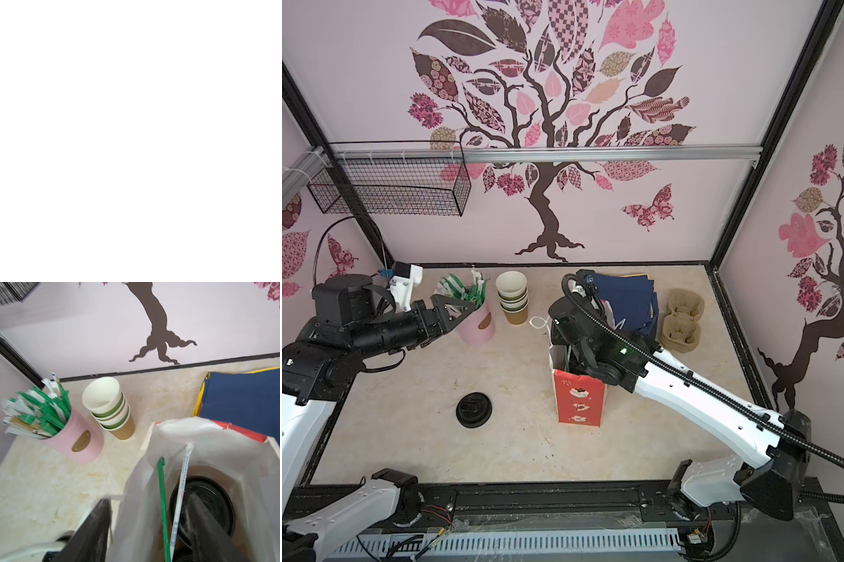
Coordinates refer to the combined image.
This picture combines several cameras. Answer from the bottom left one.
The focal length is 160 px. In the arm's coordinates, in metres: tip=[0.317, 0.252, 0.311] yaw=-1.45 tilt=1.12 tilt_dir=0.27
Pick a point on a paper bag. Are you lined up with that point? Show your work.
Paper bag: at (257, 487)
Where the gripper would land if it went straight down: (174, 519)
Offset right in the image ≈ 0.092 m
Offset up in the image ≈ 0.023 m
Image right, in the arm's axes = (cos(yaw), sin(yaw)) = (cos(-1.45), sin(-1.45)) = (0.121, -0.993)
Image up, in the arm's axes = (-sin(yaw), cos(yaw)) = (0.993, 0.121)
Move = offset right × image right + offset up × image up = 0.092 × (0.121, -0.993) + 0.023 × (0.993, 0.121) = (0.034, -0.089) m
New position = tip + move = (0.317, 0.252) + (0.034, -0.089) = (0.351, 0.163) m
Distance to move = √(0.034² + (-0.089)²) = 0.095 m
Lined up (within 0.02 m)? 0.095 ≥ 0.02, so no
